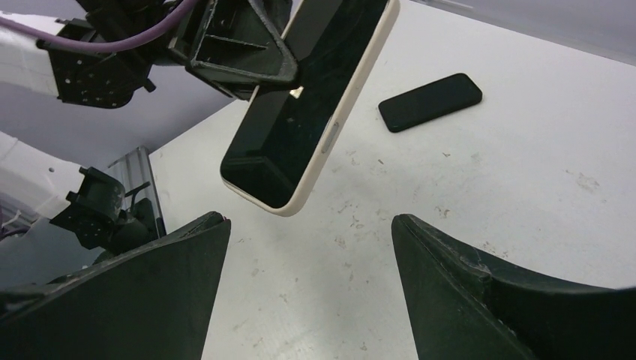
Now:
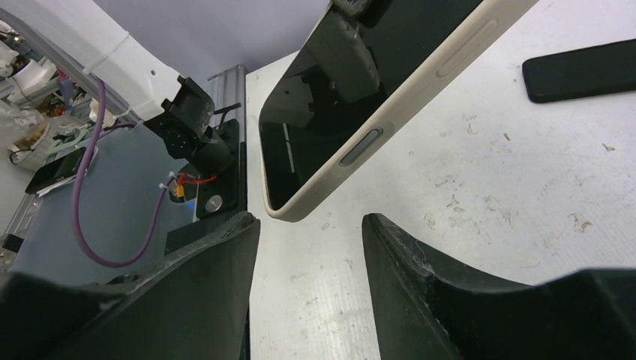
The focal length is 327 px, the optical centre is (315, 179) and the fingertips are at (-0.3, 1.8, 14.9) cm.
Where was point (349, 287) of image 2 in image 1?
[287, 318]
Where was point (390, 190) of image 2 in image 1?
[304, 225]
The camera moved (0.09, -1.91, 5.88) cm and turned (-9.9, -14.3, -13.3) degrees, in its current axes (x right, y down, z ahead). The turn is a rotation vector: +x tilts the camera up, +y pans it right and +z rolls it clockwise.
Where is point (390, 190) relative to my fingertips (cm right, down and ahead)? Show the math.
Match in image 1: (304, 225)
Lens distortion: small
With the camera's turn undone = (304, 225) rotated by (9.9, 14.3, 13.3) degrees = (382, 175)
Shift in y = 175 − 190 = -15 px
Pixels from centre = 175 − 179 = -4 px
Depth = (focal length × move down − pixels from centre × move ahead) ÷ shift = (327 × (-1.91) − (-4) × 5.88) ÷ (-15) = (-624.57 − (-23.52)) ÷ (-15) = -601.05 ÷ (-15) = 40.1 cm
Right of the camera = (x − centre x) × depth ÷ focal length = (390 − 315) × 40.1 ÷ 327 = 9.2 cm
Down from the camera = (y − centre y) × depth ÷ focal length = (190 − 179) × 40.1 ÷ 327 = 1.3 cm
From the fingertips = (right, down, depth) − fingertips = (9.2, 1.3, 40.1) − (-0.3, 1.8, 14.9) = (9.5, -0.5, 25.2) cm
Would closing now pinch that exact spot? no
